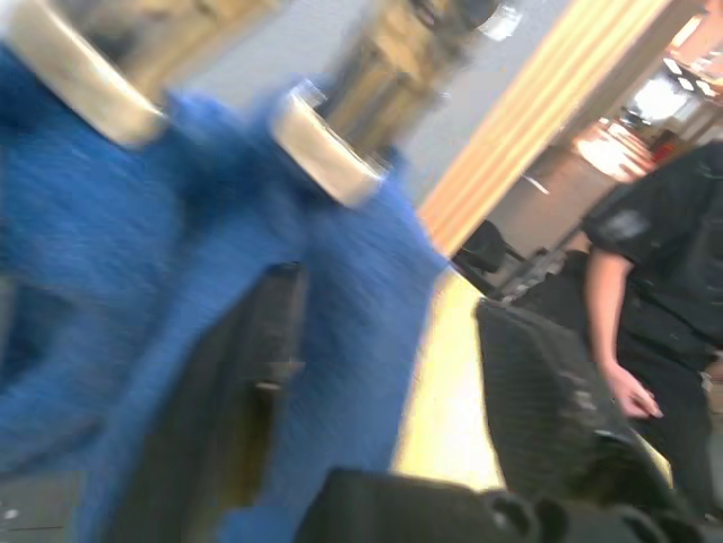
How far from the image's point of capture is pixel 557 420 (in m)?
0.071

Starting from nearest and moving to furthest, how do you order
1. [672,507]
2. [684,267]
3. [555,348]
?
[672,507] < [555,348] < [684,267]

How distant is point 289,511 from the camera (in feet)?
0.255

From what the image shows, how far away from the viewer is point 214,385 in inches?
2.44

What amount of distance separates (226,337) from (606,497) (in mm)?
60

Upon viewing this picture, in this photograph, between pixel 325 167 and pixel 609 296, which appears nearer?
pixel 325 167

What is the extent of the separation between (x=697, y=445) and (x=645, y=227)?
42.5 cm

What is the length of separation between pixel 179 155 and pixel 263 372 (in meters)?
0.049

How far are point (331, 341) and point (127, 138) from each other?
0.057 m

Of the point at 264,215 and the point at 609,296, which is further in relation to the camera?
the point at 609,296

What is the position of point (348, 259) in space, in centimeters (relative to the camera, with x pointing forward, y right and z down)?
(9.7, -0.3, -0.2)

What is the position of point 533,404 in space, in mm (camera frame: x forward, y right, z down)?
(76, 30, 23)

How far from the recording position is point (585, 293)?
3.012ft

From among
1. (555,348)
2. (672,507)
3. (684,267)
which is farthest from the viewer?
(684,267)

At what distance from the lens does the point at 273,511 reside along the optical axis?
0.254ft

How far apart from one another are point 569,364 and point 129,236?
0.085m

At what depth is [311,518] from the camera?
0.157 feet

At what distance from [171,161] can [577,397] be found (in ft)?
0.276

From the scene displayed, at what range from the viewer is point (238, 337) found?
69 millimetres

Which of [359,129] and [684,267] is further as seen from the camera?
[684,267]

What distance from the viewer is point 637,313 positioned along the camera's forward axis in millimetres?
880

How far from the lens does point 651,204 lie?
855mm

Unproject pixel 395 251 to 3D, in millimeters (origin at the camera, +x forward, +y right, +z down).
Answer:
(98, 8, -4)
